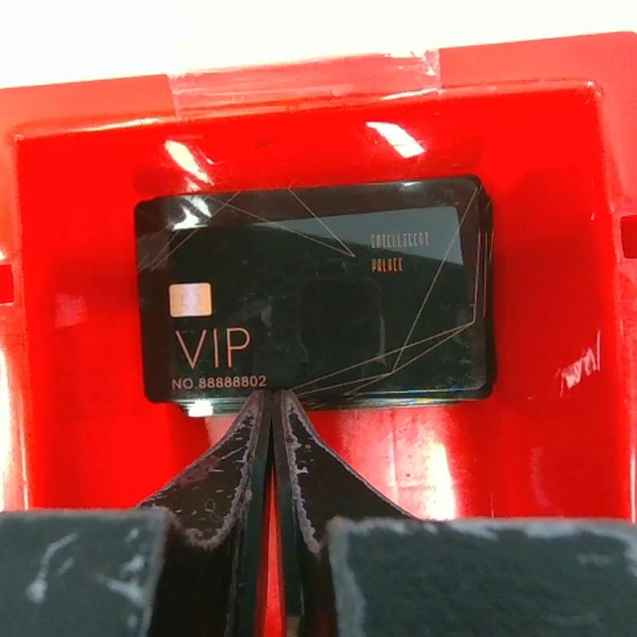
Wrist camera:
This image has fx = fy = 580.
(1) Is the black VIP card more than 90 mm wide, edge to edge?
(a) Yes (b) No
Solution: b
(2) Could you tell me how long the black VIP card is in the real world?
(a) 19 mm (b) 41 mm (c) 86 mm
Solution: c
